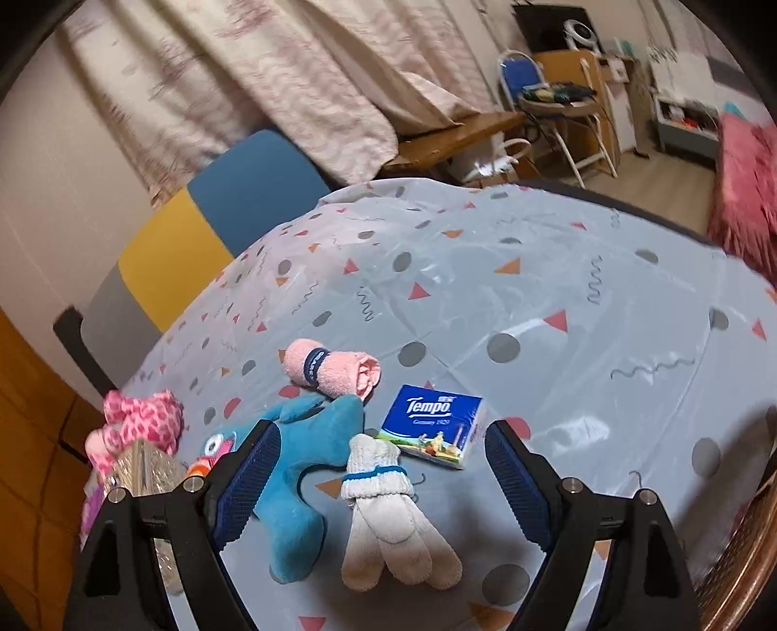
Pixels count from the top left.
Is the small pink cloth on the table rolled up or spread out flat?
It is rolled up.

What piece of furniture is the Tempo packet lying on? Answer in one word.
Table

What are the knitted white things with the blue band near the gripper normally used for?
Covering and protecting hands

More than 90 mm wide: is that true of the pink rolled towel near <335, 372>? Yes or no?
no

